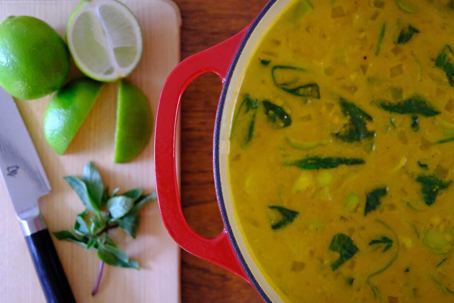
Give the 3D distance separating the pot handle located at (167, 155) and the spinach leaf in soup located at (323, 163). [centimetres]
around 9.1 centimetres
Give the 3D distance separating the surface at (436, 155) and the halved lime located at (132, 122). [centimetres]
around 19.1 centimetres
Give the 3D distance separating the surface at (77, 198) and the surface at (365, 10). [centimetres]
around 22.5 centimetres
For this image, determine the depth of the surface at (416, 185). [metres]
around 0.353 metres
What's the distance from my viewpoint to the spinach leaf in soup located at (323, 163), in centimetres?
around 35.1 centimetres
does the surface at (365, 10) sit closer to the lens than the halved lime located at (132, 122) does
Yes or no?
yes
